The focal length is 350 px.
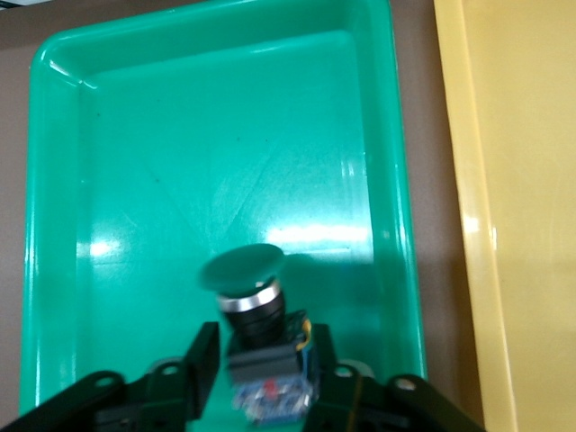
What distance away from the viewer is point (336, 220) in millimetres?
220

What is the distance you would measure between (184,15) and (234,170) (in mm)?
106

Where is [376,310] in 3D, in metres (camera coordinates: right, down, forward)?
(0.052, 0.056, 0.209)

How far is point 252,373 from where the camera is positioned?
0.433ft

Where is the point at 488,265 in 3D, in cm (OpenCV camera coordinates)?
(10.2, 2.5, 17.8)

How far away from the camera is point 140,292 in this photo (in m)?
0.24

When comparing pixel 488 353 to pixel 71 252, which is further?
pixel 71 252

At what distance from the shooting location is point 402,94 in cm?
22.2

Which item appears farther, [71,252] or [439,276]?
[71,252]

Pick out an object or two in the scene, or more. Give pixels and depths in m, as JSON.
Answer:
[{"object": "green tray", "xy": [135, 162], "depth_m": 0.252}]

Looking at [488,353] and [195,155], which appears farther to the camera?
[195,155]

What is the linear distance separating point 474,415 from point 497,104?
0.18 metres

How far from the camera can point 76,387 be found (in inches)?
4.20

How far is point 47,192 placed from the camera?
0.24 metres

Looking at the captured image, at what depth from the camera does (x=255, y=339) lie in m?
0.13

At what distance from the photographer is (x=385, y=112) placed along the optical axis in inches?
7.91

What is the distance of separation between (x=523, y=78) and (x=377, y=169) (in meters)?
0.10

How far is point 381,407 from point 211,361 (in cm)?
7.1
